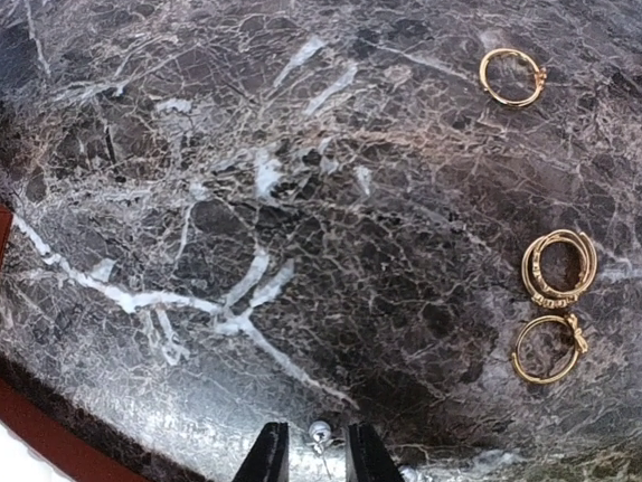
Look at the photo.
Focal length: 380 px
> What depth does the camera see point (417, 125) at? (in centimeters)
I'd estimate 11.2 centimetres.
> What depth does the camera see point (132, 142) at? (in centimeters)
I'd estimate 13.1 centimetres.
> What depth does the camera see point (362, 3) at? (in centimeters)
I'd estimate 11.7 centimetres.
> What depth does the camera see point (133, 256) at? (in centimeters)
I'd estimate 12.9 centimetres.
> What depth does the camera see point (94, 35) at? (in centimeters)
I'd estimate 13.9 centimetres.
